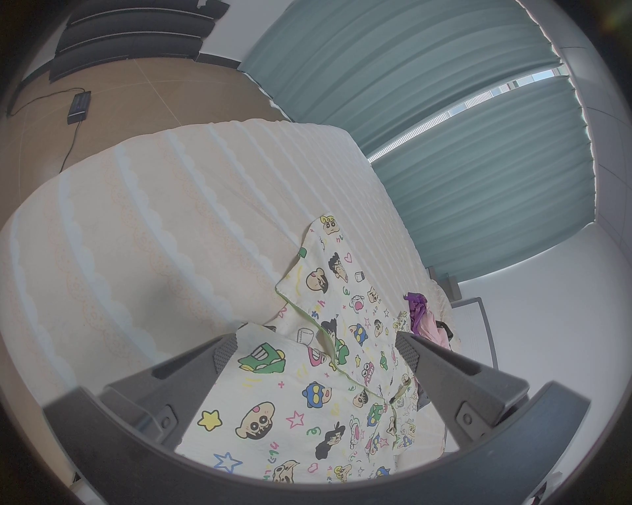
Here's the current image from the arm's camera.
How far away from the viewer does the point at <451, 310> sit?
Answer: Approx. 140.2 centimeters.
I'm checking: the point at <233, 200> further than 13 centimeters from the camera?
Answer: Yep.
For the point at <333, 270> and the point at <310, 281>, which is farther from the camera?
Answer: The point at <333, 270>.
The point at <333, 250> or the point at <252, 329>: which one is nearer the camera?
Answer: The point at <252, 329>.
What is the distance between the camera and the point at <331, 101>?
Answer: Approx. 115.7 centimeters.
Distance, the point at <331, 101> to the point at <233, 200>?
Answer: Approx. 156.5 centimeters.
